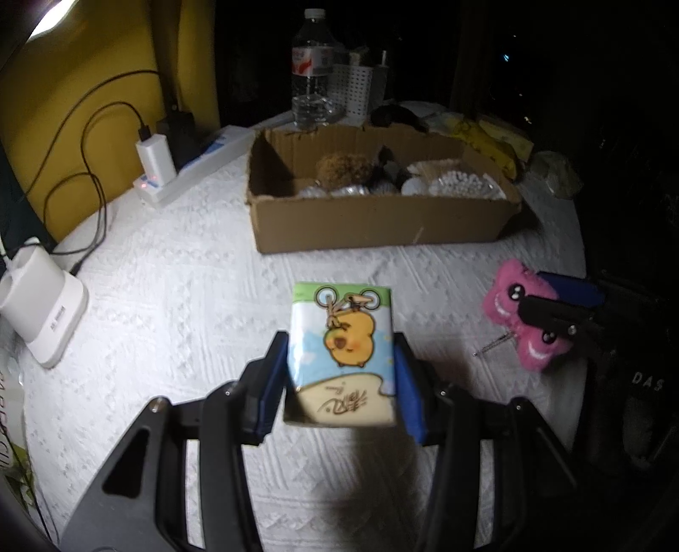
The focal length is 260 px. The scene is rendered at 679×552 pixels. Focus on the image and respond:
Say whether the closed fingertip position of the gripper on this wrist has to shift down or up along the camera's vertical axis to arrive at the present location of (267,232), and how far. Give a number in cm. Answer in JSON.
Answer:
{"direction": "up", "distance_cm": 6.8}

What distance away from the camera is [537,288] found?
0.127 metres

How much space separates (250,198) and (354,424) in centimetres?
15.4

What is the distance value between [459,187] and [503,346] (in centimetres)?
15.7

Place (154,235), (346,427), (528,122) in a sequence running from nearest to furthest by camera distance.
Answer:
(346,427) → (154,235) → (528,122)

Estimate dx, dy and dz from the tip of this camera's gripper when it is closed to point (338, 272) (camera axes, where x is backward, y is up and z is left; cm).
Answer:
(-8.8, 3.6, -0.1)

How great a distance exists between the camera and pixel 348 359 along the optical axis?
0.100 meters

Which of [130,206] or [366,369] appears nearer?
[366,369]

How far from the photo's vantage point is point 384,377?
9.7 centimetres

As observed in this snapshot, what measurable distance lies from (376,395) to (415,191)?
0.219 meters

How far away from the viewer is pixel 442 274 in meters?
0.227

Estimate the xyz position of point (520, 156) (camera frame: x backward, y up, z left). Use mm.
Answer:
(-379, 230, -358)

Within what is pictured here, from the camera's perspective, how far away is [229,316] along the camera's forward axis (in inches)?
7.23

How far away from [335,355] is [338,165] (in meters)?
0.166

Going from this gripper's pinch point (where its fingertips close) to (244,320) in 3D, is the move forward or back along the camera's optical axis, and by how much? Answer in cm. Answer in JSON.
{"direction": "forward", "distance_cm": 5.3}

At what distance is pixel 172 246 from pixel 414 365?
0.239m

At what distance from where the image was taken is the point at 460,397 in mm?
71

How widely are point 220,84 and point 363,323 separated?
455 mm

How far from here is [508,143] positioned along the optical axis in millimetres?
367

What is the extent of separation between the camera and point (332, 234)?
21.3 centimetres

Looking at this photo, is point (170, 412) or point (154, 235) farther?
point (154, 235)

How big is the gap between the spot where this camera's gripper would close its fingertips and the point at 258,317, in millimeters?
81

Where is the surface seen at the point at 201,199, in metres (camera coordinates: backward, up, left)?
(-0.265, 0.086, 0.158)

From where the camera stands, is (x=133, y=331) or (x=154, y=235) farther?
(x=154, y=235)

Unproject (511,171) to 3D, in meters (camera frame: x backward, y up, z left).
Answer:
(-0.343, 0.173, -0.294)

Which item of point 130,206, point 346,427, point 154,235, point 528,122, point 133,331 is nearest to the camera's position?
point 346,427

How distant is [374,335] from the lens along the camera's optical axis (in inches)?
4.18
